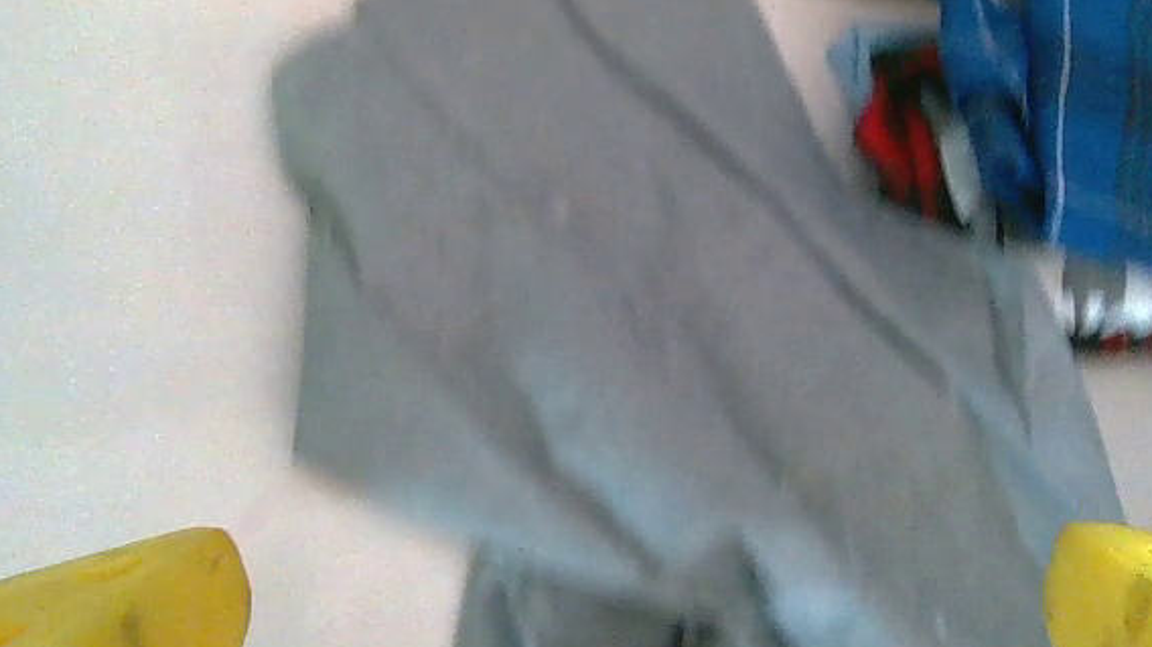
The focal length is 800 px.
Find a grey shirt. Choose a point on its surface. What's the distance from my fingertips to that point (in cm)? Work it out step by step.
Where the fingertips would meet: at (643, 567), depth: about 9.4 cm
Grey shirt: at (650, 396), depth: about 39.0 cm
Ahead = object depth - fingertip depth = 39.0 - 9.4 = 29.6 cm
Right of the fingertips: about 0.8 cm
Down from the fingertips: about 2.6 cm
Total distance = sqrt(ahead^2 + right^2 + down^2) = sqrt(29.6^2 + 0.8^2 + 2.6^2) = 29.7 cm
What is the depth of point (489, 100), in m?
0.41
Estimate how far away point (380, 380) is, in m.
0.34
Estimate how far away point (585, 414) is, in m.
0.37
